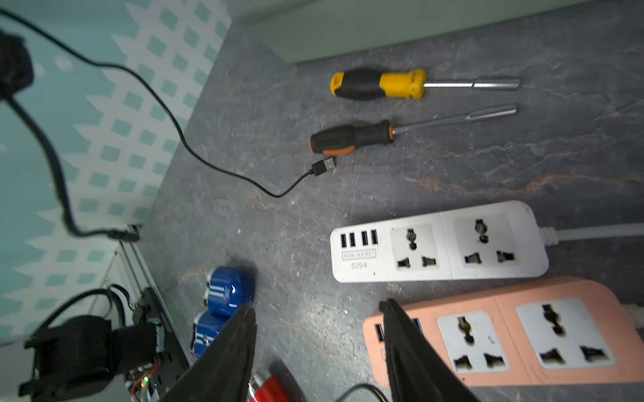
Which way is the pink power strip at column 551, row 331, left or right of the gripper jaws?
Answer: right
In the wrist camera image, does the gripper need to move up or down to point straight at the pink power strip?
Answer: down
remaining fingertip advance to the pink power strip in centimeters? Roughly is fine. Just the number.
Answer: 3
